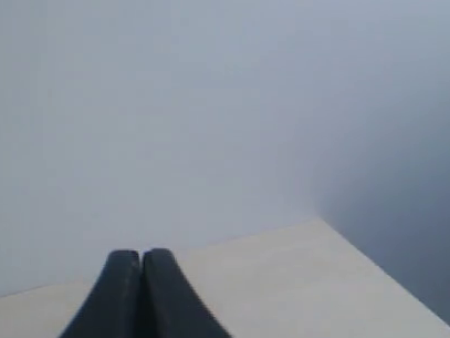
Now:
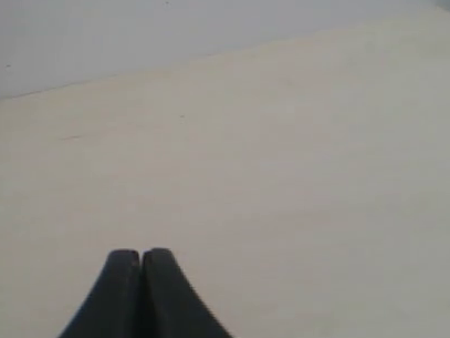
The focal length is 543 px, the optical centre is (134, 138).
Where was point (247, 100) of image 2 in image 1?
hidden
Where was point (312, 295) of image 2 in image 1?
out of view
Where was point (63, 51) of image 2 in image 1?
[21, 264]
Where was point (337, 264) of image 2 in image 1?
out of view
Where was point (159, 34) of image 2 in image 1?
[103, 247]
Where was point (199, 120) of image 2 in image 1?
hidden
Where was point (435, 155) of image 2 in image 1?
out of view
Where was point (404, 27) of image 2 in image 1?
[298, 239]
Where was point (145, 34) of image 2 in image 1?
[91, 248]
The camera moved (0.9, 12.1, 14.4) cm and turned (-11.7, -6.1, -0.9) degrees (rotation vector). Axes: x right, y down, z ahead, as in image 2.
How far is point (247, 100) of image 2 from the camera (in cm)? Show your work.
Same point in image 1: hidden, so can't triangulate
Depth: about 57.6 cm
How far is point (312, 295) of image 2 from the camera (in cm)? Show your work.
Same point in image 1: out of view, so can't triangulate
Depth: about 34.2 cm
